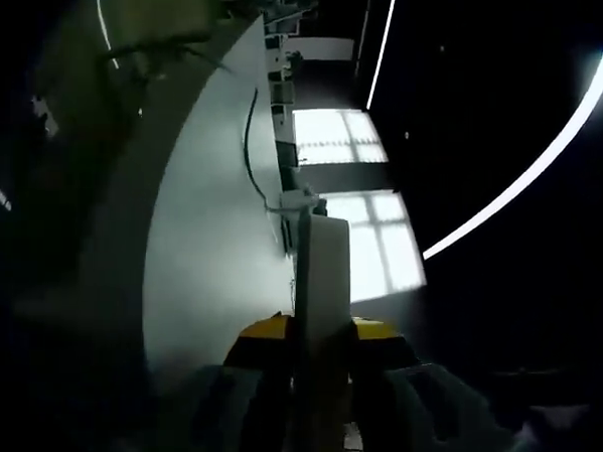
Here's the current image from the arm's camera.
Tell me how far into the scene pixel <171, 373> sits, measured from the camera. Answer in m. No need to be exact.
0.1 m

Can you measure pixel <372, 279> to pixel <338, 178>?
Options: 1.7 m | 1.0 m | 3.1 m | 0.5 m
1.7 m

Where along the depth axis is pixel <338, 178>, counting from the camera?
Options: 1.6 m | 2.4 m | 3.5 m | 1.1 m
3.5 m

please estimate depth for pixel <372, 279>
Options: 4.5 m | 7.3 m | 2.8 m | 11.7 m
2.8 m

